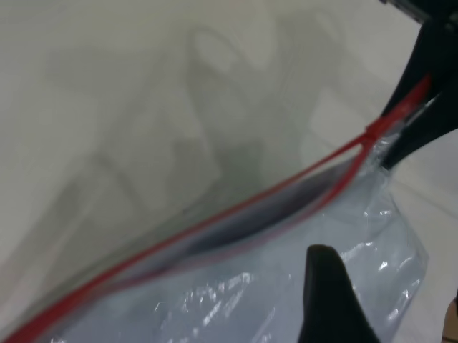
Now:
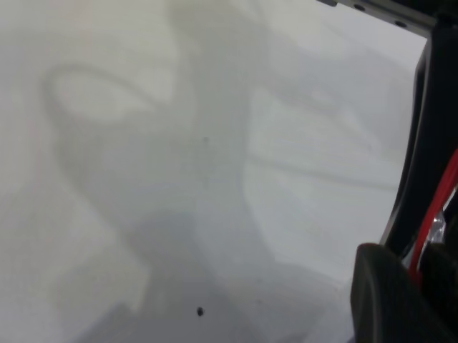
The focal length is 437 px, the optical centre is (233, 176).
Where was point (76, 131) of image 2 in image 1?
[199, 79]
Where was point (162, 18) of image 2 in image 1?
[269, 21]
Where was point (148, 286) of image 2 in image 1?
[224, 194]
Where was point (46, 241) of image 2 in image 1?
[169, 141]
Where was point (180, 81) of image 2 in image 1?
[273, 67]
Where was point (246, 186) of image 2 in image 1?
[304, 153]
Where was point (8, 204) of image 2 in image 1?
[152, 110]
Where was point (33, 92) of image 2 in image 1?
[178, 47]
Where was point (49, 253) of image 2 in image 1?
[170, 148]
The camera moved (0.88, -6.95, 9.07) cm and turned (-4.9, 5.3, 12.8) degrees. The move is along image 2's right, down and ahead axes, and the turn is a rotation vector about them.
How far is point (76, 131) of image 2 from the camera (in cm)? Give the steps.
Match in image 1: (199, 79)
Lens distortion: small
Corrected for the turn = (199, 79) rotated by (4.9, -5.3, -12.8) degrees = (131, 53)
Shift in y = 53 - 131 = -78 px
Pixels from centre = 53 - 176 = -123 px
Depth = (focal length * move down - pixels from centre * move ahead) / shift = (437 * (-6.95) - (-123) * 9.07) / (-78) = (-3037.15 - (-1115.61)) / (-78) = -1921.54 / (-78) = 24.6 cm
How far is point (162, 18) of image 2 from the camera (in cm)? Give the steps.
Match in image 1: (269, 21)
Lens distortion: small
Corrected for the turn = (269, 21) rotated by (4.9, -5.3, -12.8) degrees = (189, -22)
Shift in y = -22 - 18 = -40 px
Pixels from centre = -22 - 176 = -198 px
Depth = (focal length * move down - pixels from centre * move ahead) / shift = (437 * (-6.95) - (-198) * 9.07) / (-40) = (-3037.15 - (-1795.86)) / (-40) = -1241.29 / (-40) = 31.0 cm
